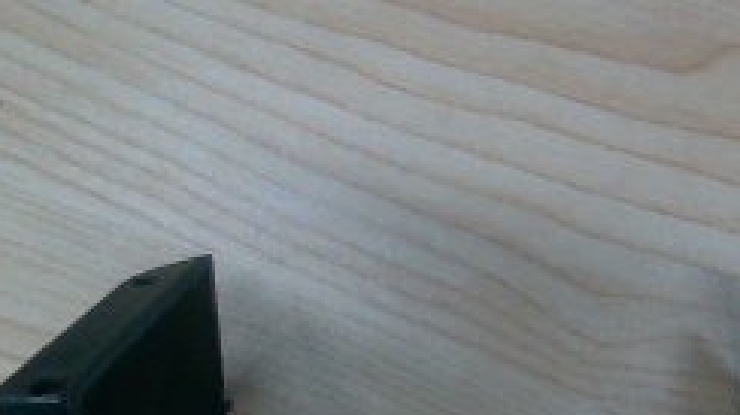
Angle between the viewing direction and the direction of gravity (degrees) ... 33
